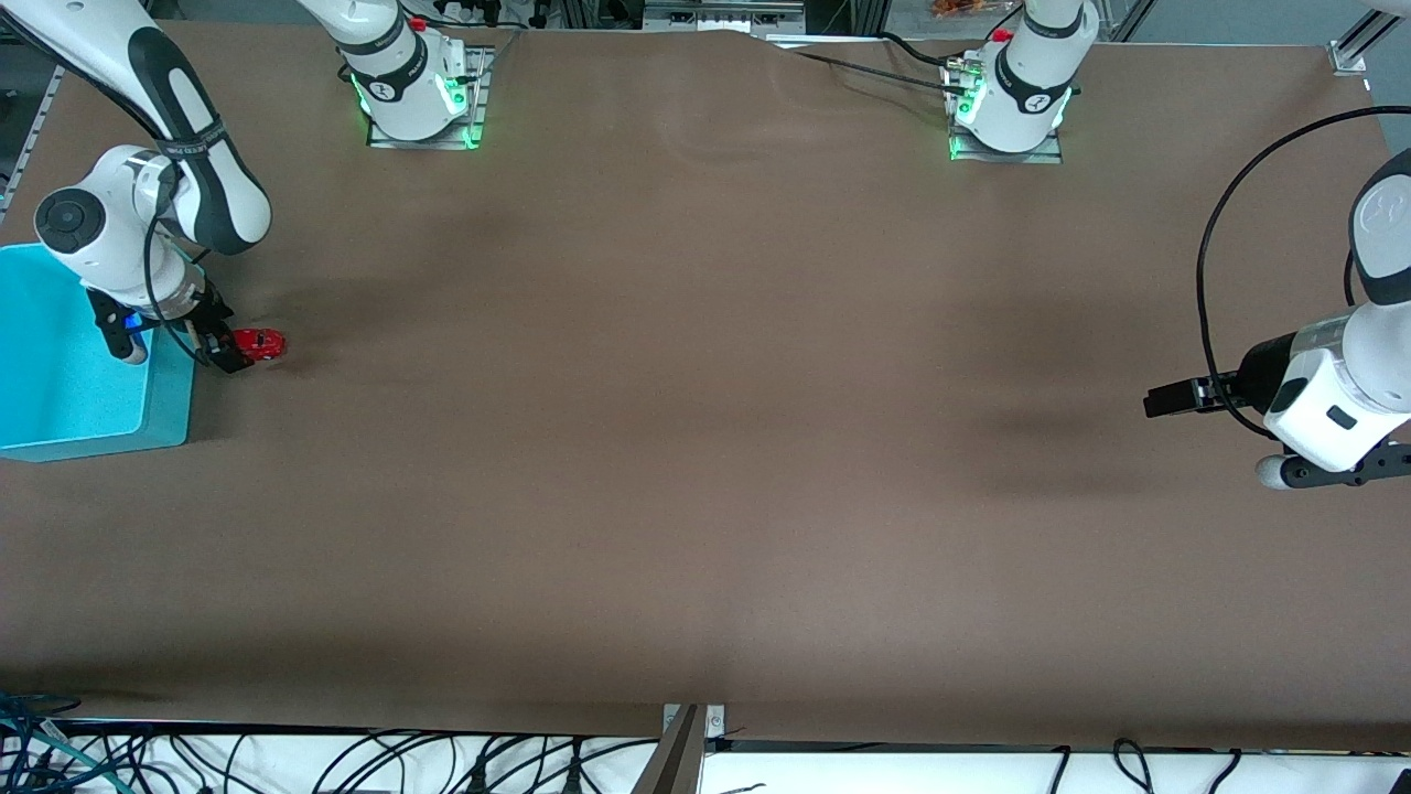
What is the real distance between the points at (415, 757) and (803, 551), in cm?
58.7
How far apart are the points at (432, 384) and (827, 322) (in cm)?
62.4
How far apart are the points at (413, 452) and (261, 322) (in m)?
0.346
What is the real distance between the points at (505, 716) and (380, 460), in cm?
41.3
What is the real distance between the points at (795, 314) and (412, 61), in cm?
72.5
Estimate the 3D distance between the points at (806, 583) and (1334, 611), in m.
0.742
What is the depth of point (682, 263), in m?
1.180
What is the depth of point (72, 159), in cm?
125.9
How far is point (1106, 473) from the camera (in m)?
1.067
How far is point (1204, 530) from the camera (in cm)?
104.1
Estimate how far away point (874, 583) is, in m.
1.017
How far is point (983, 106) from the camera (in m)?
1.212
